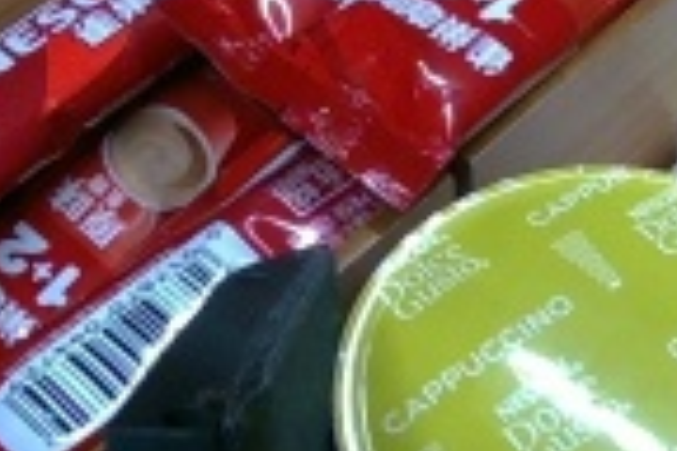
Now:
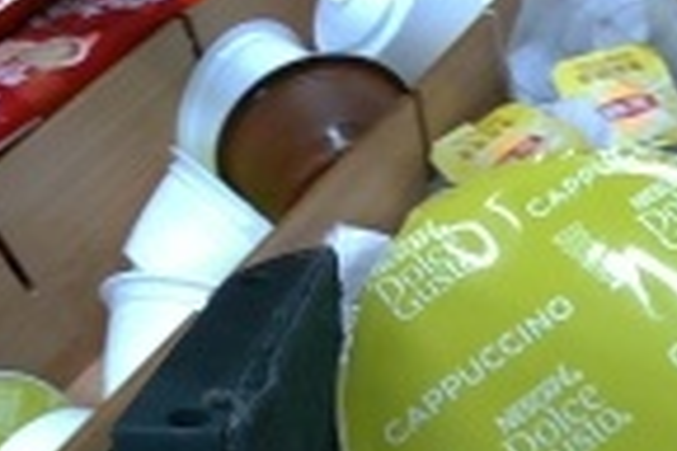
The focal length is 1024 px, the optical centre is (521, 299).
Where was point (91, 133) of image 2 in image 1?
[626, 77]
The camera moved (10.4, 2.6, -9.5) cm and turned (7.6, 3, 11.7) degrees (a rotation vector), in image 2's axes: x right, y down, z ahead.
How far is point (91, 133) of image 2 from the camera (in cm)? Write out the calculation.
Same point in image 1: (626, 77)
Lens distortion: small
Corrected for the turn = (626, 77) rotated by (-7.6, -3, -11.7) degrees = (538, 205)
Parallax in x = 538 − 91 = 447 px
Pixels from centre = 538 − 521 = 17 px
Depth = (focal length × move right − pixels from centre × move ahead) ÷ parallax = (1024 × 10.4 − 17 × (-9.5)) ÷ 447 = (10649.6 − (-161.5)) ÷ 447 = 10811.1 ÷ 447 = 24.2 cm
